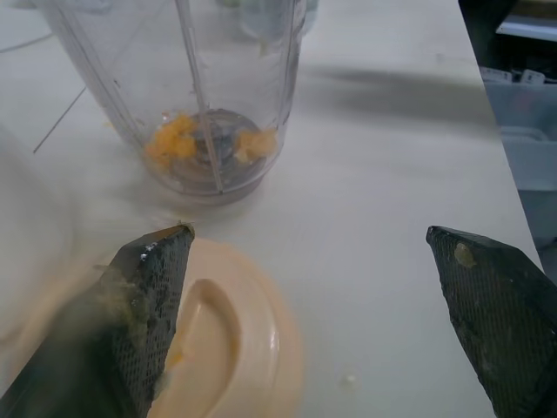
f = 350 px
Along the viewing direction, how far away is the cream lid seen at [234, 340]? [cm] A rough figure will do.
17
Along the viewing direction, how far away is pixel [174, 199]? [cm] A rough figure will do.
24
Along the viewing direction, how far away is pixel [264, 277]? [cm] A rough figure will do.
21
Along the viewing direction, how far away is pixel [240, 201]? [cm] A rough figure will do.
24
